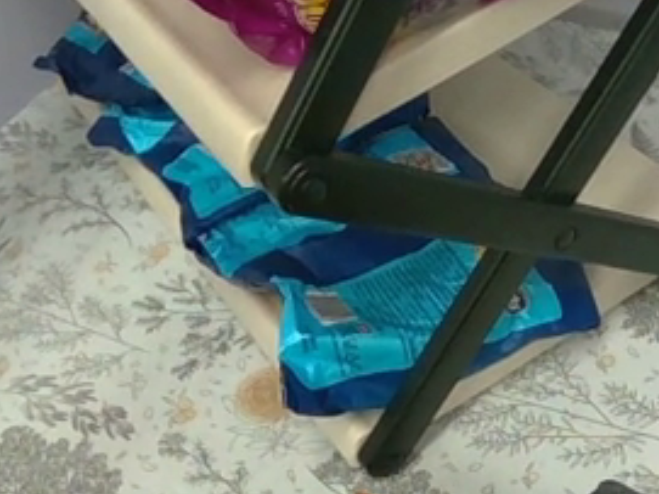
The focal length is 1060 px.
Q1. Depth to the spot at pixel (x=650, y=52), please. Answer in m. Number only.
A1. 0.469

Q2. Give me the depth of the spot at pixel (x=220, y=334). Answer in m. Number only.
A2. 0.651

Q3. If you measured from the camera, would the spot at pixel (x=621, y=59) or the spot at pixel (x=81, y=422) be closer?
A3. spot at pixel (x=621, y=59)

Q4. Is the camera closer to the spot at pixel (x=319, y=346) than to the spot at pixel (x=186, y=110)?
A4. no

Q5. how far is it the spot at pixel (x=81, y=422) to the spot at pixel (x=621, y=59)
Answer in m. Number only.
A5. 0.368

Q6. What is the depth value of the spot at pixel (x=164, y=188) in m? Number only.
A6. 0.716

